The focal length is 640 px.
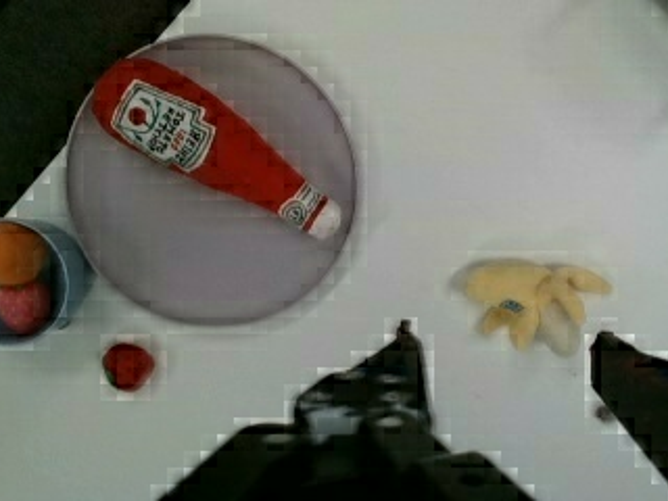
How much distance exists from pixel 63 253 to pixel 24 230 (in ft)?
0.114

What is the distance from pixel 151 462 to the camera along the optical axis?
57.9 centimetres

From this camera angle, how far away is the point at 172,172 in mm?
587

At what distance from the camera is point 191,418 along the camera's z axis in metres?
0.578

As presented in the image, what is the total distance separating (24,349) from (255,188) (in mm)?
251

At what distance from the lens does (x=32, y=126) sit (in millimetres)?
1316

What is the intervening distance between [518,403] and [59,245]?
0.412 metres

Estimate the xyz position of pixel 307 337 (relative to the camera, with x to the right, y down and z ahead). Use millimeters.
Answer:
(-23, 77, 574)

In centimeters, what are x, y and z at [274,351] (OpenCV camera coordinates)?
(-5.2, 8.9, 57.6)

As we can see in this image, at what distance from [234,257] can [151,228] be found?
0.078 m

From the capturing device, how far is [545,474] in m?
0.557

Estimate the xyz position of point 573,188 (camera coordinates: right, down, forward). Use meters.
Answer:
(0.213, -0.055, 0.560)

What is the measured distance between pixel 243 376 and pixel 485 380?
21.4 centimetres

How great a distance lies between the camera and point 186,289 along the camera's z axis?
22.88 inches

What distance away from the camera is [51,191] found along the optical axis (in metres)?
0.587

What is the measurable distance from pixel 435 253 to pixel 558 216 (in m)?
0.115

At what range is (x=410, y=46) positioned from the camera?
57.3 centimetres

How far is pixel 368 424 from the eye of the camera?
108mm
